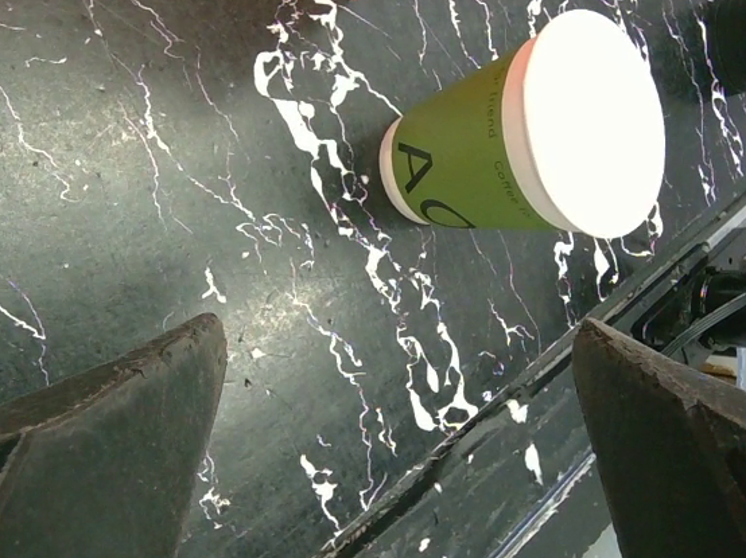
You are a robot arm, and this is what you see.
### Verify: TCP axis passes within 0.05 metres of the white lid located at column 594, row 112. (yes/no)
no

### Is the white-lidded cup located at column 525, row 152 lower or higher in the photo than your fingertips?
Higher.

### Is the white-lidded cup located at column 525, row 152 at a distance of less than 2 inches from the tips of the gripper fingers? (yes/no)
no

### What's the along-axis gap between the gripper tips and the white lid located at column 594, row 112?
Approx. 101 millimetres.

